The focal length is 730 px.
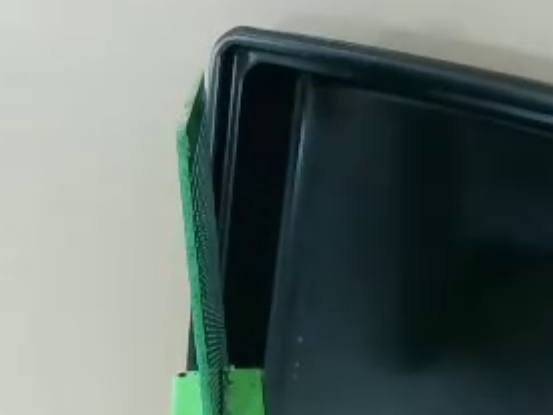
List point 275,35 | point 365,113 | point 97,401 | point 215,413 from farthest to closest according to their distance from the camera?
point 97,401 > point 365,113 > point 275,35 > point 215,413

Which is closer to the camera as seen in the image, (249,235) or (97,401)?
(249,235)

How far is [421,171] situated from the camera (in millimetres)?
202

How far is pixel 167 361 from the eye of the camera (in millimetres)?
279

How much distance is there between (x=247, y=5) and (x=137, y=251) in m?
0.106

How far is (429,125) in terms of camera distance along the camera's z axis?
19.7cm

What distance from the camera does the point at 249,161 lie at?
0.689 feet

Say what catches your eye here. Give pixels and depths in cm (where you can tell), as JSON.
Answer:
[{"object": "tray", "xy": [477, 297], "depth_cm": 19.8}, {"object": "BCB", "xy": [199, 249]}]

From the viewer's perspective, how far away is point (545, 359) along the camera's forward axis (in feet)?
0.618

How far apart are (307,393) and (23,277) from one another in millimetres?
160

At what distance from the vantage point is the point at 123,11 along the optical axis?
10.15 inches

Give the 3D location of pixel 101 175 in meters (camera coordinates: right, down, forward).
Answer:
(-0.069, -0.013, 0.281)

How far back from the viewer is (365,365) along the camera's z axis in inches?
8.82

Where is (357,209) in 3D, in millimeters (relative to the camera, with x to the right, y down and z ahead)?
(24, 1, 215)

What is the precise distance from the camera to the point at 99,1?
0.264 metres

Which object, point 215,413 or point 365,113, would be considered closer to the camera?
point 215,413

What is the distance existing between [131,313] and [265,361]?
2.73 inches

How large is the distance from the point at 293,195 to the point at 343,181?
0.69 inches
